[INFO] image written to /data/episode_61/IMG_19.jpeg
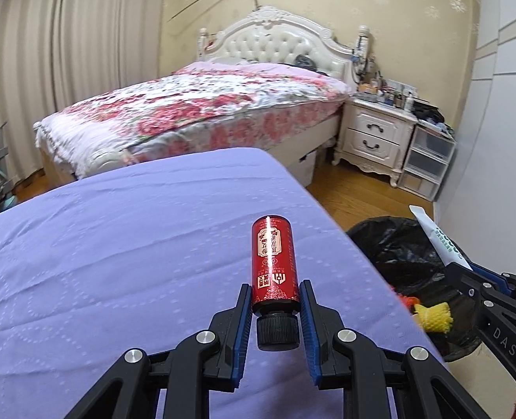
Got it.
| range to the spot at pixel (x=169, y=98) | 0.83m. |
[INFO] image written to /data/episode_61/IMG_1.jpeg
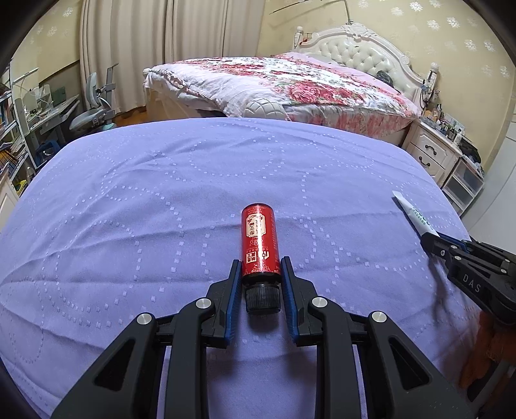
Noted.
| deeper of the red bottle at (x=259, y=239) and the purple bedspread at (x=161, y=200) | The purple bedspread. |
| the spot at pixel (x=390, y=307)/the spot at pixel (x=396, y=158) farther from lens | The spot at pixel (x=396, y=158). |
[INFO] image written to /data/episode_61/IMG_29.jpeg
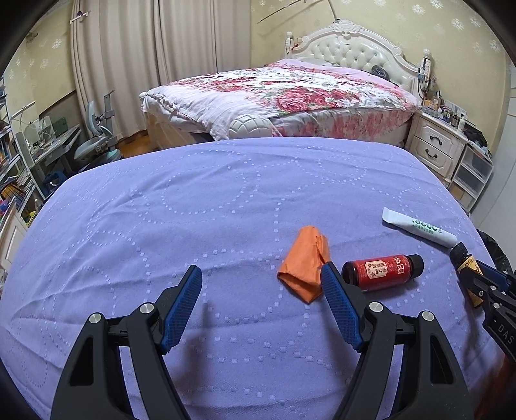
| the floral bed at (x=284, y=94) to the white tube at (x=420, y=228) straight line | 0.53m. |
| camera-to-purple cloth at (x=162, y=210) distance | 0.19m. |
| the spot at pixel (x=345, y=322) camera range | 0.07m. |
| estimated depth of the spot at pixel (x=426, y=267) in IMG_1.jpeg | 0.14m. |
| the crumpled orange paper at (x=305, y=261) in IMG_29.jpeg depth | 0.13m. |
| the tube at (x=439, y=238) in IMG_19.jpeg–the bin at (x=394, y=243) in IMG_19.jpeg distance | 0.24m. |
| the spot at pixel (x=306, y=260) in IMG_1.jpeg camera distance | 0.14m. |
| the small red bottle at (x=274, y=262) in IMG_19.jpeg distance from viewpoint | 0.11m. |
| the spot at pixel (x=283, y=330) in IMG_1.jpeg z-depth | 0.11m. |
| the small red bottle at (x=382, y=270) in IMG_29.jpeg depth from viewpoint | 0.11m. |
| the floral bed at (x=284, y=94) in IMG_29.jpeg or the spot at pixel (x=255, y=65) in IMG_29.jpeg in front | The floral bed at (x=284, y=94) in IMG_29.jpeg. |
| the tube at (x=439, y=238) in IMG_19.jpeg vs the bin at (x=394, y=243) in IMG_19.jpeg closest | The tube. |
